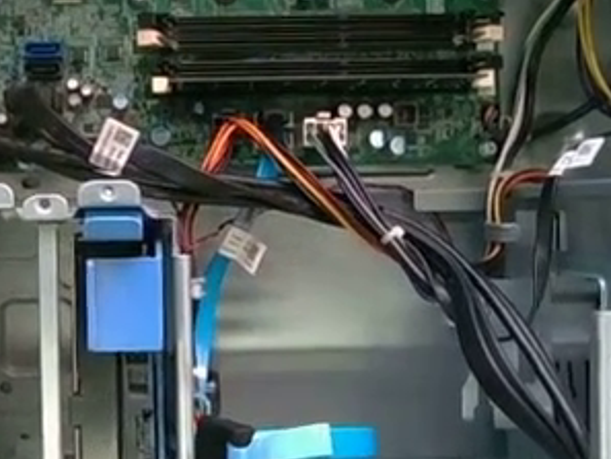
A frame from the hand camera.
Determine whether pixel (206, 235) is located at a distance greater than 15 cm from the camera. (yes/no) Yes
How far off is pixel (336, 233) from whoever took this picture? 39.6 cm
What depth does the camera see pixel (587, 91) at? 37.1 cm
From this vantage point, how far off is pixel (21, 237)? 36.8 cm
